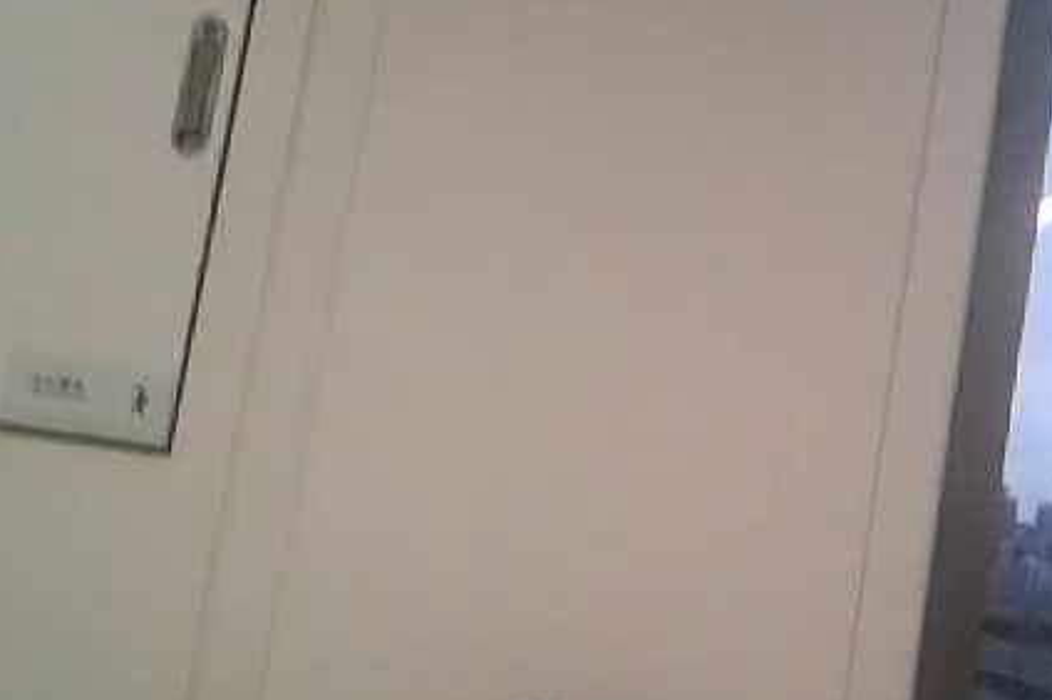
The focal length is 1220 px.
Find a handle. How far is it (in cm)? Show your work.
Location: (197, 85)
Edges: (186, 155), (213, 17)
Span in the image = √((213 − 186)² + (155 − 17)²) = 141 px
True span ≈ 13.9 cm
Distance from the camera = focal length × true span / span in the image = 1220 × 13.9 / 141 = 120.3 cm
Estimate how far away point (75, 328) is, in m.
1.126
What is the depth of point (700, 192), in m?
1.171
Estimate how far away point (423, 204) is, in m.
1.154
